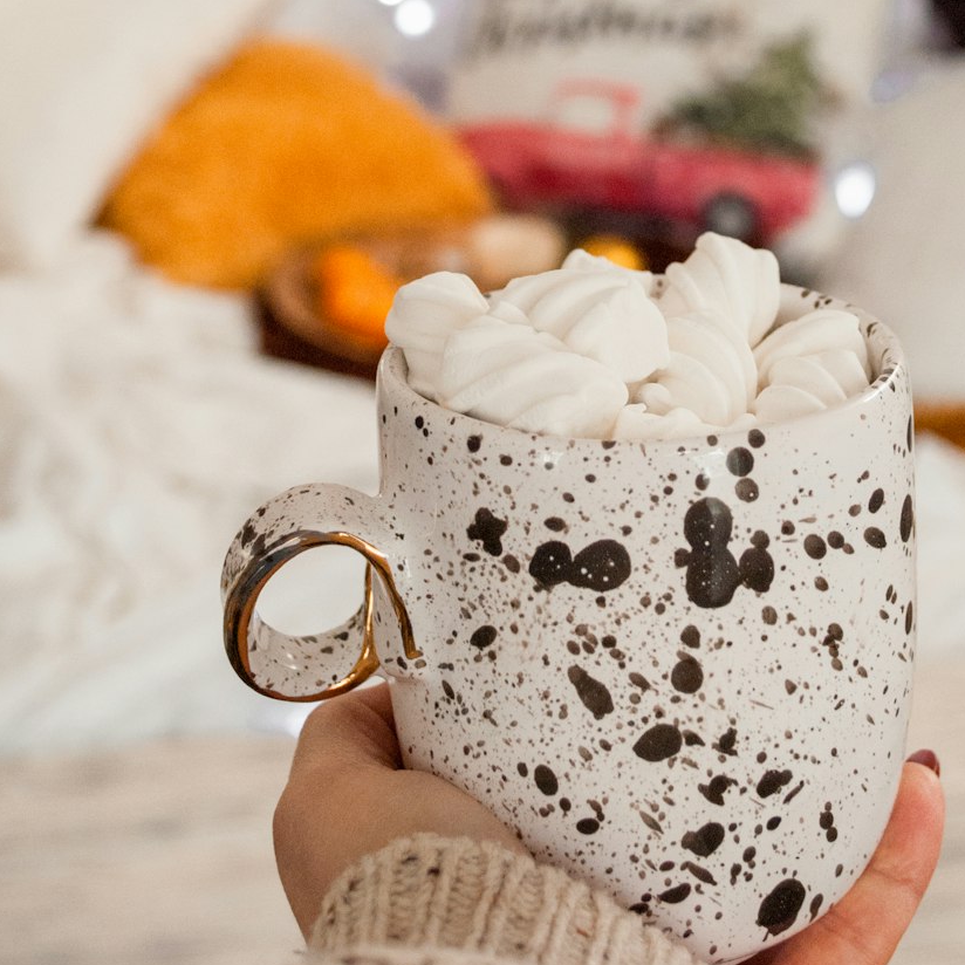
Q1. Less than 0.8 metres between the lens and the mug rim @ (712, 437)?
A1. Yes.

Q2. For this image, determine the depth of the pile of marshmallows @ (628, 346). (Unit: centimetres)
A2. 38.0 centimetres.

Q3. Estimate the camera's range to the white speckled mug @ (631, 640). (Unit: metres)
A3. 0.369 metres.

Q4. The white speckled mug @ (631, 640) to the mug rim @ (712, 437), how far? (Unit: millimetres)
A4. 37 millimetres.

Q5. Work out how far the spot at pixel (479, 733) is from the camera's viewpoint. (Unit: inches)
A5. 15.2 inches.

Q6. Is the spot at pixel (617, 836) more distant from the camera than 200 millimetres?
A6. Yes.

